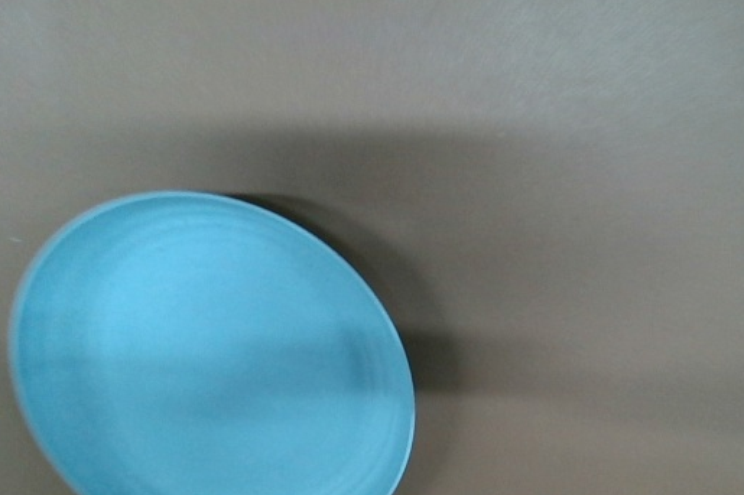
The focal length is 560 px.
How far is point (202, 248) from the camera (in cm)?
26.3
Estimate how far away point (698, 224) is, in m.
0.237
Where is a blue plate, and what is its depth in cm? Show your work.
Pixel: (210, 375)
Endpoints: (12, 317), (412, 436)
Apparent size = sqrt((412 - 12)^2 + (436 - 317)^2) = 417 px
Real size: about 20.5 cm
Distance from the camera = focal length * real size / apparent size = 560 * 20.5 / 417 = 27.5 cm
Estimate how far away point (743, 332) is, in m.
0.250
